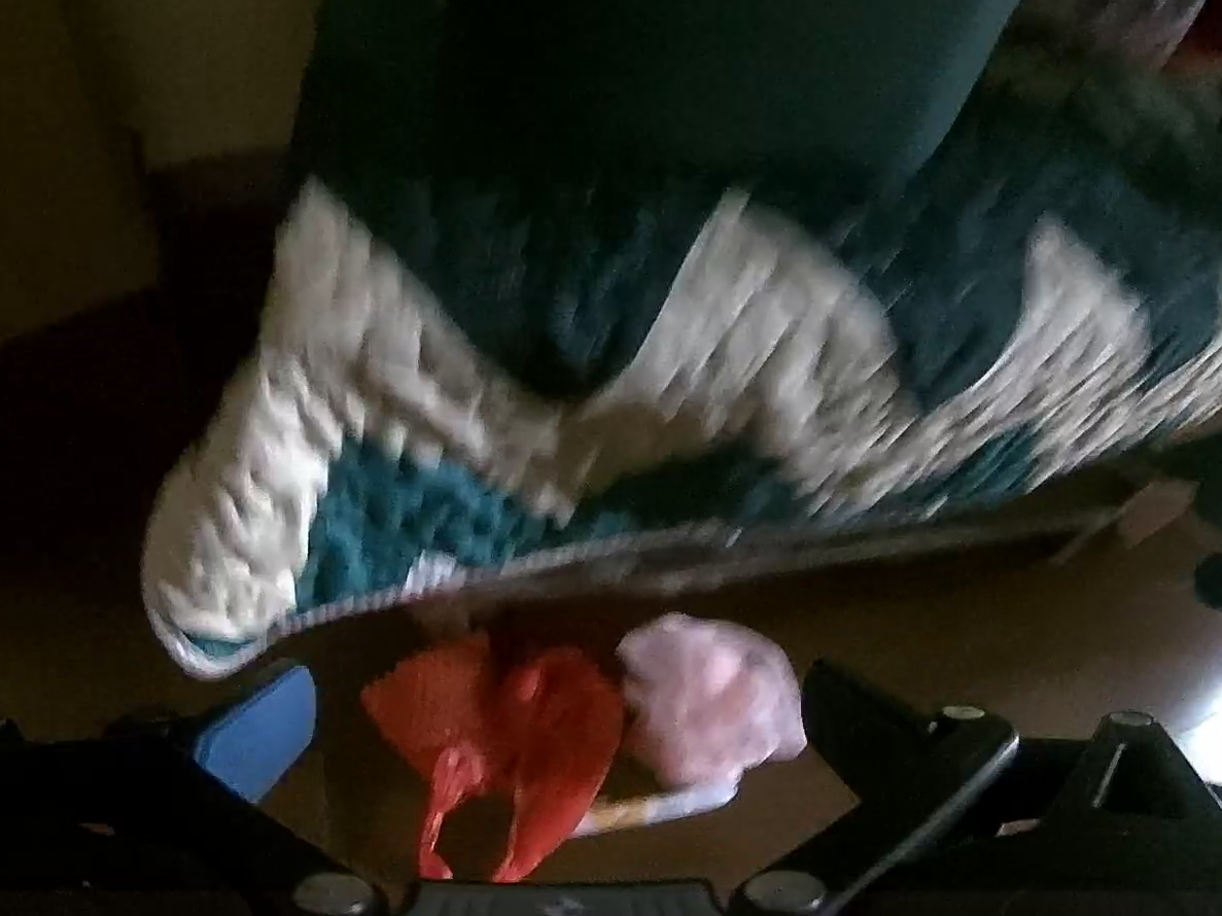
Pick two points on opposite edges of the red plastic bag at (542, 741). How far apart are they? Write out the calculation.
True span ≈ 13.7 cm
Opposite edges: (426, 780), (624, 714)
Span in pixels = √((624 − 426)² + (780 − 714)²) = 209 px
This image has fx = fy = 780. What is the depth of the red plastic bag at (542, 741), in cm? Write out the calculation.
Depth = focal length × true span / span in pixels = 780 × 13.7 / 209 = 51.1 cm
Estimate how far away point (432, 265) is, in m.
0.232
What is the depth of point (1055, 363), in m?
0.263
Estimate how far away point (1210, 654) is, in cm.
57.1
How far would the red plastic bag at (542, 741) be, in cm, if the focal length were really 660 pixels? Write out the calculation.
Depth = focal length × true span / span in pixels = 660 × 13.7 / 209 = 43.3 cm
